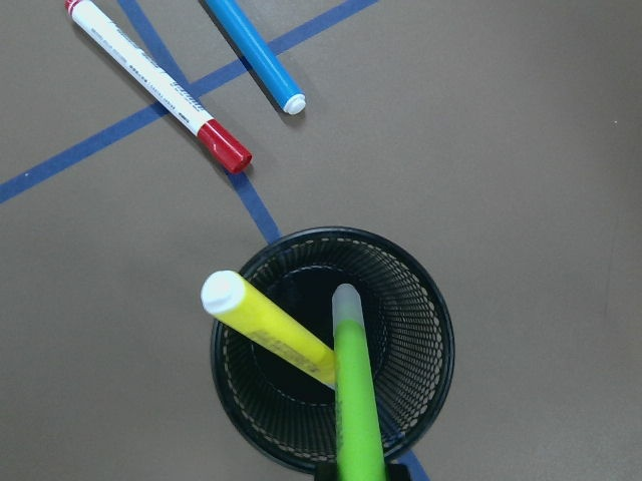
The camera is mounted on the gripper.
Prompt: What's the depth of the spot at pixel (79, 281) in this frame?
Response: roughly 0.26 m

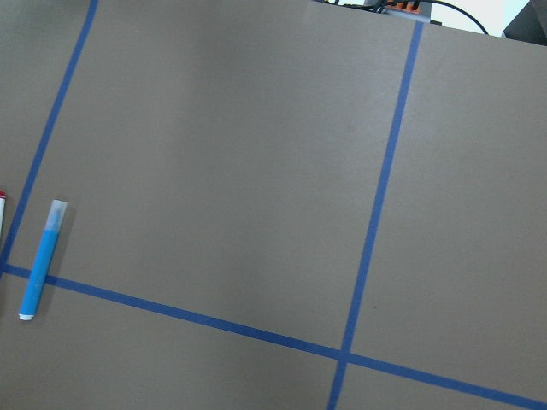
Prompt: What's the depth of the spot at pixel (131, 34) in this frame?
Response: roughly 0.49 m

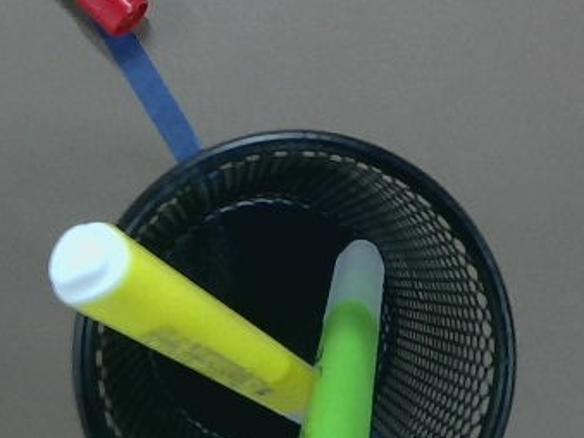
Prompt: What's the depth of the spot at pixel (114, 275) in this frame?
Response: roughly 0.12 m

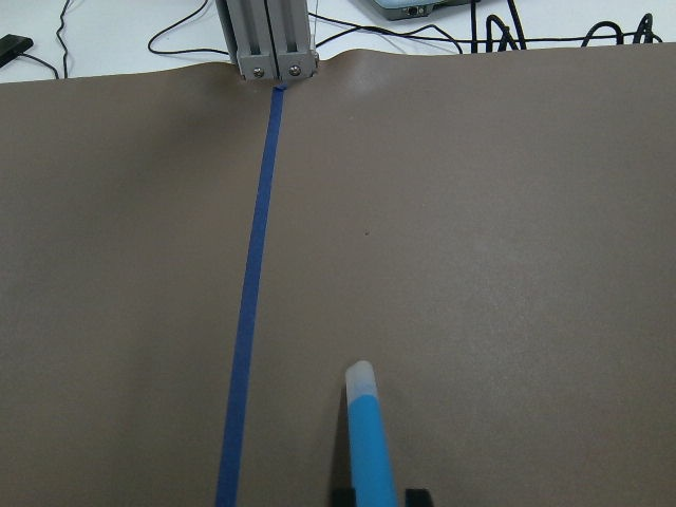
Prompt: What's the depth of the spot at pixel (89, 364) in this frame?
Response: roughly 0.28 m

